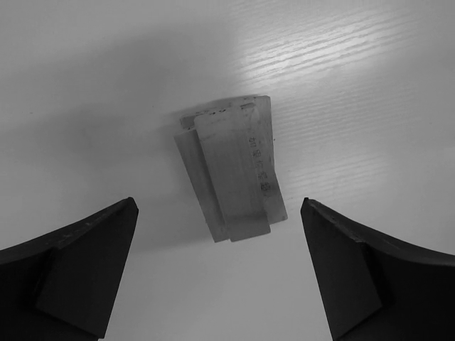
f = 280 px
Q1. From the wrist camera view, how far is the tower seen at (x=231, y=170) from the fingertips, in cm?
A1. I estimate 2.3 cm.

